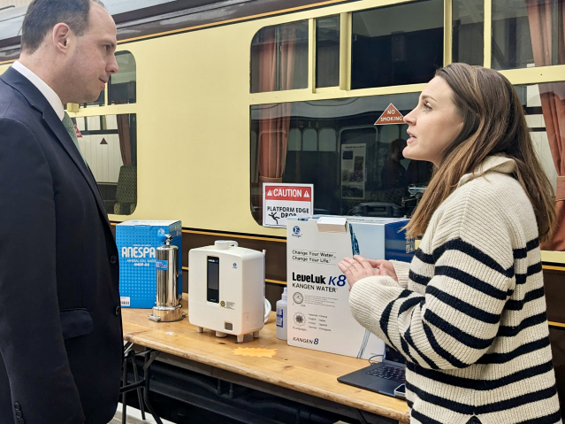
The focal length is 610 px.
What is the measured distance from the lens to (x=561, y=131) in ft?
7.74

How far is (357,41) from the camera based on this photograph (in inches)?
113

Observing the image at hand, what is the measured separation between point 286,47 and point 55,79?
69.7 inches

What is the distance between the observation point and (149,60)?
12.4ft

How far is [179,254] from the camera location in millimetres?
3112

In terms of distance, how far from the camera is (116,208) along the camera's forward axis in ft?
13.2

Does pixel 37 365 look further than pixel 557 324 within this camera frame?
No

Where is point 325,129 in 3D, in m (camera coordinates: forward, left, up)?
(2.99, -0.21, 0.40)

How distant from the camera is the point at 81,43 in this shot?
61.4 inches

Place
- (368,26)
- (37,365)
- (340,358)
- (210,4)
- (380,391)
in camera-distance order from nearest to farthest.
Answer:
(37,365), (380,391), (340,358), (368,26), (210,4)

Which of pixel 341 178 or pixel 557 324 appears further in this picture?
pixel 341 178

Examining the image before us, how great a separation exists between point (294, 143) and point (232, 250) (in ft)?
2.46

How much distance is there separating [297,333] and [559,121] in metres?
1.31

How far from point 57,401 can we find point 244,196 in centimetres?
214

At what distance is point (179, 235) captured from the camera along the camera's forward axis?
3.21m

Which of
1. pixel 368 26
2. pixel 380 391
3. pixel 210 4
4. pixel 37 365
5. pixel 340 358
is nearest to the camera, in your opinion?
pixel 37 365

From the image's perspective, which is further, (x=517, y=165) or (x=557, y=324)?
(x=557, y=324)

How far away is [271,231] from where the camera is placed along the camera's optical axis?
10.6 feet

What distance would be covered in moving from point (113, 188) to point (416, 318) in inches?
119

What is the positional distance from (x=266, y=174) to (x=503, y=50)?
1.32 m

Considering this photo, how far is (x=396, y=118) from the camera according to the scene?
2.75m

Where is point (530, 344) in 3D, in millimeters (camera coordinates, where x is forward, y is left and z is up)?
(1389, -554, -296)

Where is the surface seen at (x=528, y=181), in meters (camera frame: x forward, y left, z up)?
(1.50, -0.59, 0.08)
